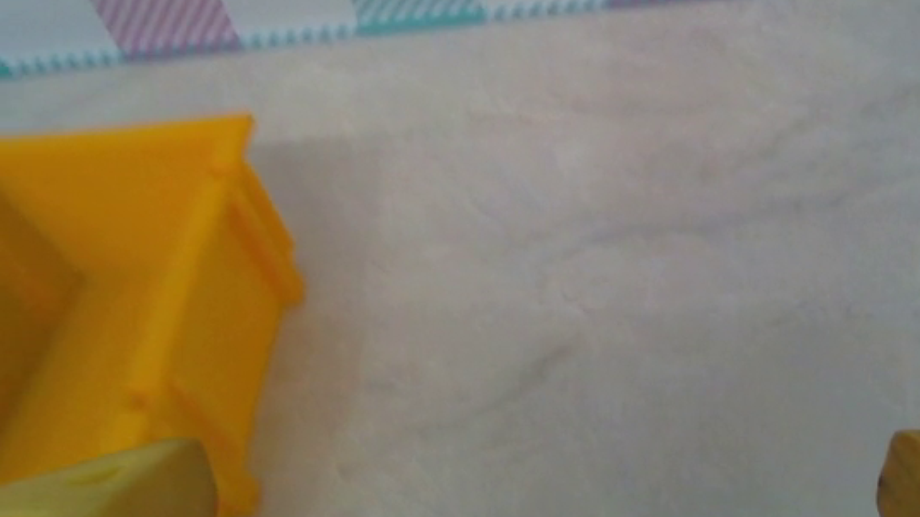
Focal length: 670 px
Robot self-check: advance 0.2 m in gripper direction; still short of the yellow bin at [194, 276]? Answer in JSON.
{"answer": false}
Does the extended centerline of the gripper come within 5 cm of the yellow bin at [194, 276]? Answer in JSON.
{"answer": false}
